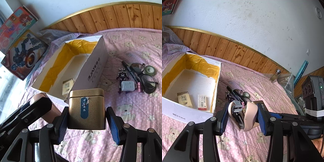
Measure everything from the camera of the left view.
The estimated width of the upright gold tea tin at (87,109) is 4.5 centimeters.
